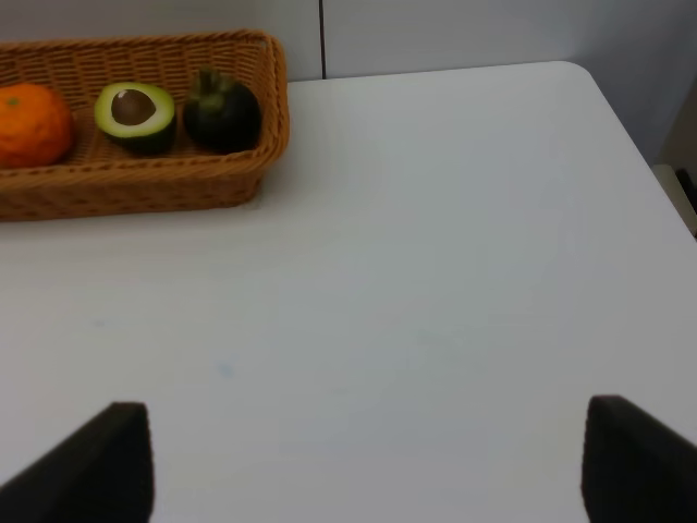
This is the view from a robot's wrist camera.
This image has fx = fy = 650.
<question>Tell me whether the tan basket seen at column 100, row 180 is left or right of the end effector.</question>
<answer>left</answer>
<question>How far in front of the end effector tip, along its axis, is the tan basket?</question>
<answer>36.6 cm</answer>
